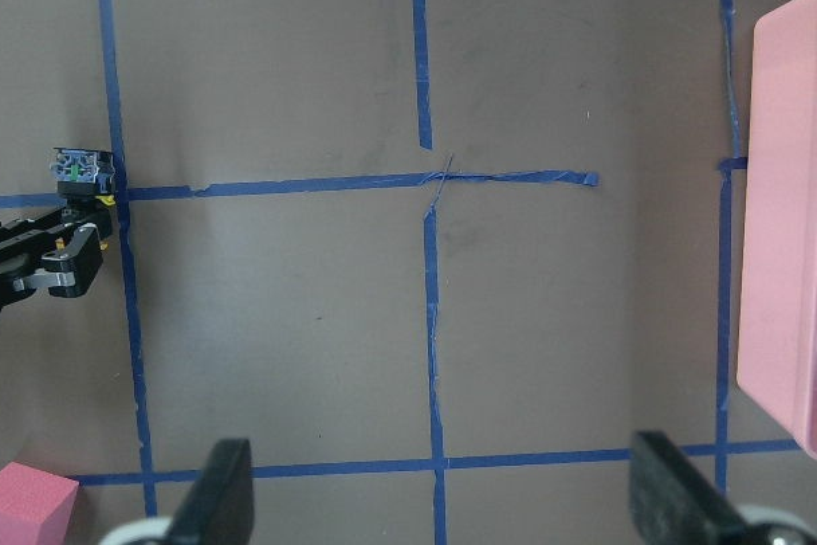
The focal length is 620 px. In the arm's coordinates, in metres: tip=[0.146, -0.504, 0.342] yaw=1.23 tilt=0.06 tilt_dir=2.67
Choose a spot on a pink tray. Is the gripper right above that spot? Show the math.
Pink tray: at (777, 367)
Spot straight below the gripper: (406, 277)
Offset right in the picture ~ 0.264 m
Offset up in the picture ~ -0.065 m
Picture right, in the arm's axes = (cos(yaw), sin(yaw)) = (cos(1.23), sin(1.23)) = (0.334, 0.942)
Picture up, in the arm's axes = (-sin(yaw), cos(yaw)) = (-0.942, 0.334)
Move = offset right * picture right + offset up * picture up = 0.264 * (0.334, 0.942) + (-0.065) * (-0.942, 0.334) = (0.149, 0.227) m
Goal = tip + move = (0.146, -0.504) + (0.149, 0.227) = (0.295, -0.277) m
Distance to move = sqrt(0.149**2 + 0.227**2) = 0.272 m
Lined up (within 0.02 m)? 0.272 >= 0.02, so no
